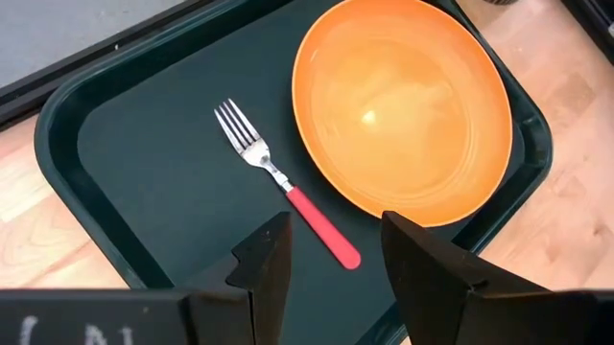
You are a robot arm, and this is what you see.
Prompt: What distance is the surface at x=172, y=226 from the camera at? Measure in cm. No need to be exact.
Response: 26

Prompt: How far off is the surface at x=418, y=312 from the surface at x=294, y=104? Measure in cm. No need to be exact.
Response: 22

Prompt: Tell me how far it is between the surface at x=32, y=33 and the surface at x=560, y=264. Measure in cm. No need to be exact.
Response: 59

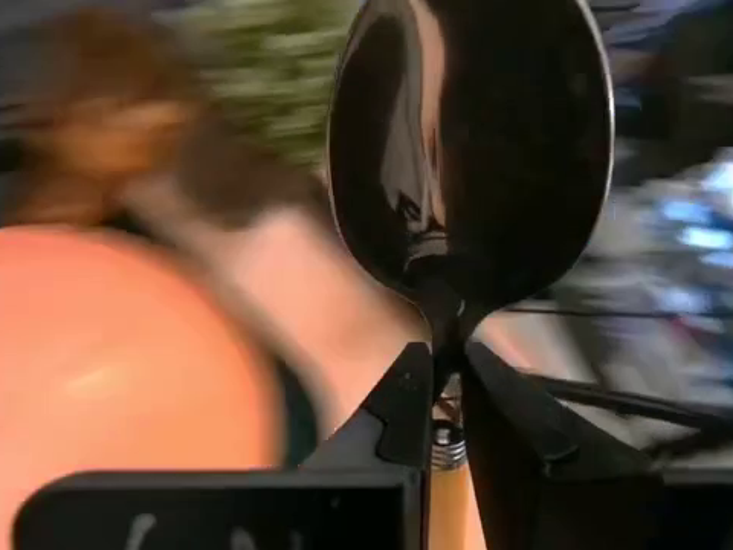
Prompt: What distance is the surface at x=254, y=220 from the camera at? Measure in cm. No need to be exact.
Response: 52

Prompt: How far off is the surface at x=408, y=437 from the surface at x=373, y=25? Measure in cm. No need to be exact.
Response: 8

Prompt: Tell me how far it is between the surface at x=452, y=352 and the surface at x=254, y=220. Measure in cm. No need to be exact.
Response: 45

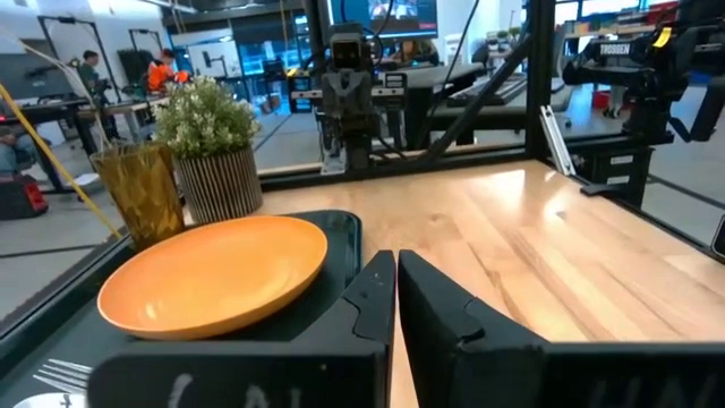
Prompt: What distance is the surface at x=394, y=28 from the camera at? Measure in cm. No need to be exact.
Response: 134

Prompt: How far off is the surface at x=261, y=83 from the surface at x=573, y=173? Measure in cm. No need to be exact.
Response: 545

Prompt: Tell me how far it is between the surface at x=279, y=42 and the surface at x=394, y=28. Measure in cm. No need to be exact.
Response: 451

